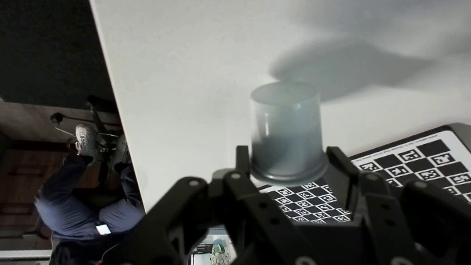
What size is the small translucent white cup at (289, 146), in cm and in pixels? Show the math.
True size ≈ 5.9 cm
Opposite edges: (289, 82), (289, 186)
Apparent size = 186 - 82 = 104 px
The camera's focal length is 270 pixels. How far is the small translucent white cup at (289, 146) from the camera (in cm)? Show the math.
Depth = focal length · true size / apparent size = 270 · 5.9 / 104 = 15.3 cm
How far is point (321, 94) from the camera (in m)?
0.18
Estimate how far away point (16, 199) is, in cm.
212.2
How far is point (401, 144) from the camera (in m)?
0.25
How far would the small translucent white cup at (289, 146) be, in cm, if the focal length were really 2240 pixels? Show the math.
Depth = focal length · true size / apparent size = 2240 · 5.9 / 104 = 127.1 cm
